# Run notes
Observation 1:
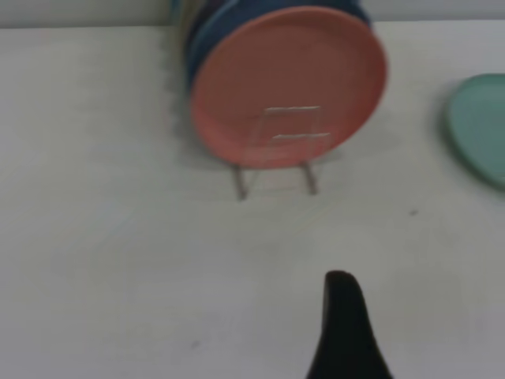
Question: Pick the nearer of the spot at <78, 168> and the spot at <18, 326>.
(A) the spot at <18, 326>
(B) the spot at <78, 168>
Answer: A

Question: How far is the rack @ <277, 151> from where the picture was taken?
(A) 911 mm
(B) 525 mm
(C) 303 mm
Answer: B

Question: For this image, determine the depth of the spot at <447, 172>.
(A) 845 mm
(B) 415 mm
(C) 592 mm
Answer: C

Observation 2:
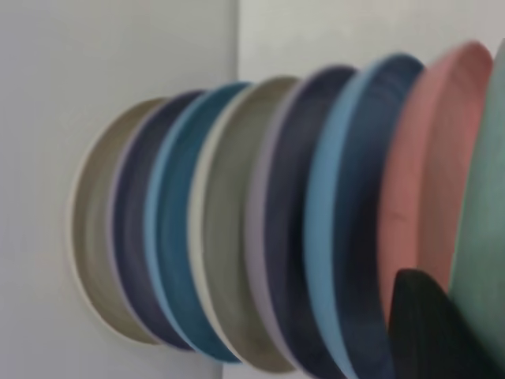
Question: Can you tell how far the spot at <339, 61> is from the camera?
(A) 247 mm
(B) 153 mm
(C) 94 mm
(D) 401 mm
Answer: D

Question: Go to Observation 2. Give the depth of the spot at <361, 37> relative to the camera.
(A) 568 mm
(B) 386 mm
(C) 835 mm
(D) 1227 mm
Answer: B

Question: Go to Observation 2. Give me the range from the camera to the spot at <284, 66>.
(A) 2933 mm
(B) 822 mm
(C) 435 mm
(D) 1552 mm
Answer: C

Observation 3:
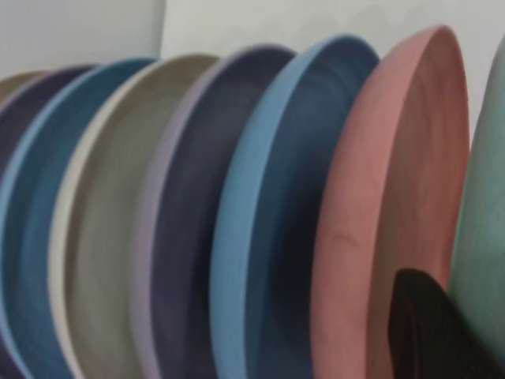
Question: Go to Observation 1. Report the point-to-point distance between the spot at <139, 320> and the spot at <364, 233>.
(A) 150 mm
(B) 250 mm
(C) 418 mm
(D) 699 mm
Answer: B

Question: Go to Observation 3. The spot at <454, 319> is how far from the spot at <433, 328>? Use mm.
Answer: 7 mm.

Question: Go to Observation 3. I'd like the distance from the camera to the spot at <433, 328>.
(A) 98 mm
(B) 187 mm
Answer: A

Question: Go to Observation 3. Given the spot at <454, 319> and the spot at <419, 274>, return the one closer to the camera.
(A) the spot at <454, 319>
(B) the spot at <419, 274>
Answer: A

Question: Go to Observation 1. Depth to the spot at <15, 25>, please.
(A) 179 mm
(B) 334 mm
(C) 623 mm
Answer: C

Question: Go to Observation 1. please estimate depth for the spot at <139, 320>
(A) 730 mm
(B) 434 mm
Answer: B

